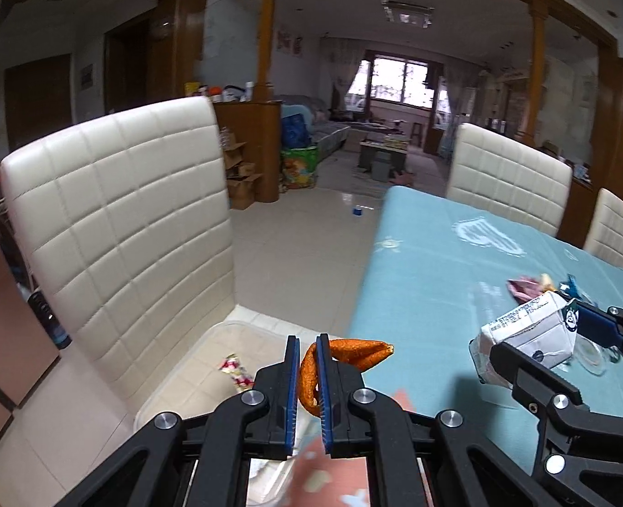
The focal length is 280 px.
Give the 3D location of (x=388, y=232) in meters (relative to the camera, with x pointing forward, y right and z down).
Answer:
(0.440, 0.123, -0.035)

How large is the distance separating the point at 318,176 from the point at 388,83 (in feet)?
11.585

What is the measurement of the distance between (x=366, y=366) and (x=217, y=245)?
1.563ft

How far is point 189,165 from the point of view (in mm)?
429

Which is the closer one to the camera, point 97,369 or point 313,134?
point 97,369

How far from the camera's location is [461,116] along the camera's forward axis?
4414mm

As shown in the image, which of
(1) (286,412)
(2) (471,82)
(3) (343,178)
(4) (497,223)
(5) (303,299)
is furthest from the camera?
(2) (471,82)

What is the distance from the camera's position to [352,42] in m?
4.460

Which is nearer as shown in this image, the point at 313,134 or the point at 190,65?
the point at 190,65

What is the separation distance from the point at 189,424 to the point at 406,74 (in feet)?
20.245

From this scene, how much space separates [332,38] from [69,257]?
20.237 ft

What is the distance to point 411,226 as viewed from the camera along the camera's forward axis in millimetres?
461

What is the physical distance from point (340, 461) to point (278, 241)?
171.1 cm

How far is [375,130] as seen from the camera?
173.89 inches

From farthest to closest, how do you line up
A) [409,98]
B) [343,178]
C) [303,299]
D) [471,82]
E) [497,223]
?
1. [409,98]
2. [471,82]
3. [343,178]
4. [303,299]
5. [497,223]

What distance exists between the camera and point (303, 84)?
436.8 centimetres

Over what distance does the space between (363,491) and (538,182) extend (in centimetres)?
84.4

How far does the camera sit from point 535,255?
0.429 meters

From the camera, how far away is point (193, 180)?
44.6 centimetres

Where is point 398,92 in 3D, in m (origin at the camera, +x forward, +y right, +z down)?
(4.874, 1.771, -3.308)

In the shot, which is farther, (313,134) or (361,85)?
(361,85)

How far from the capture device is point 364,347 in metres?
0.127

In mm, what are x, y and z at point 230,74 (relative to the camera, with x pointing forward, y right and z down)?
(2094, -719, -1629)
